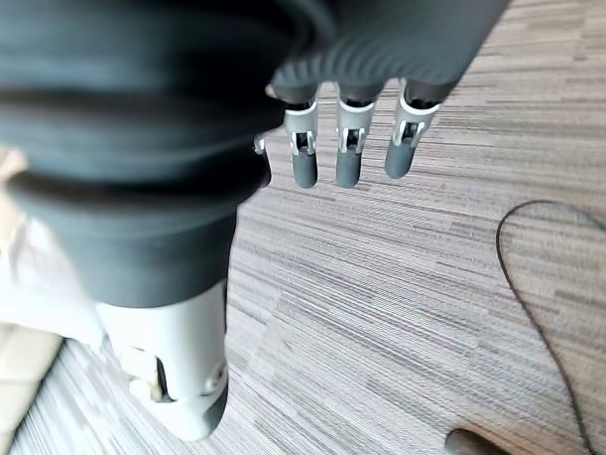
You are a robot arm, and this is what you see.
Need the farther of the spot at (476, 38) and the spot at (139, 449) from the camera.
spot at (139, 449)
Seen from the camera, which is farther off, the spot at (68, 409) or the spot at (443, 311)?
spot at (68, 409)
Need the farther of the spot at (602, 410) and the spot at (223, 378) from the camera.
spot at (602, 410)
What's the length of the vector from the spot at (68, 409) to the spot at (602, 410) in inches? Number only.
55.7
